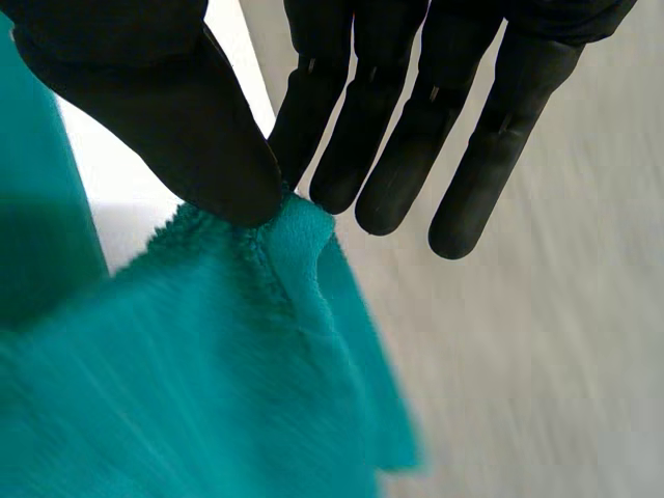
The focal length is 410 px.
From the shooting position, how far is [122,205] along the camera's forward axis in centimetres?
27.8

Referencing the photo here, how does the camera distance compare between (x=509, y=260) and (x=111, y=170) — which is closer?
(x=111, y=170)

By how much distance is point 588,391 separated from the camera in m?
0.529

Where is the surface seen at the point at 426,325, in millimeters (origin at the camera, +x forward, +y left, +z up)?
(585, -141, -114)

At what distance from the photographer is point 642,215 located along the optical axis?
0.493 meters

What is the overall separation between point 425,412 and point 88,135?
548mm

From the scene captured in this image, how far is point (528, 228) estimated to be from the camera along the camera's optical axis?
0.533 m

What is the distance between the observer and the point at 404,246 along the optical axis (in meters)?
0.585

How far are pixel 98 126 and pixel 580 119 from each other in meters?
0.528

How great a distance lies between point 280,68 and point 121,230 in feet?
1.427

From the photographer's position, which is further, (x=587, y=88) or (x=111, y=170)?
(x=587, y=88)

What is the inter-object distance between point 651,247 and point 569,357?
6.64 inches

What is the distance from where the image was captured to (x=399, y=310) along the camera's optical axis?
59.5 centimetres

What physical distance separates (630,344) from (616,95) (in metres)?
0.309

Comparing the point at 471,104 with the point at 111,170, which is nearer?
the point at 111,170

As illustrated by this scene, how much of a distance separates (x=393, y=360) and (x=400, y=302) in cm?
8.9

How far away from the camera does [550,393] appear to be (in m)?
0.543

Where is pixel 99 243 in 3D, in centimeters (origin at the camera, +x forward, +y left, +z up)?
(25.2, 14.2, 0.1)

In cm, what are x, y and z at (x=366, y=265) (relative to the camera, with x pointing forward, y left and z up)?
(60.4, -5.6, -2.9)

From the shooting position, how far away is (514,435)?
56.3 centimetres

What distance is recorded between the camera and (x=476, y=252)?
1.822 feet
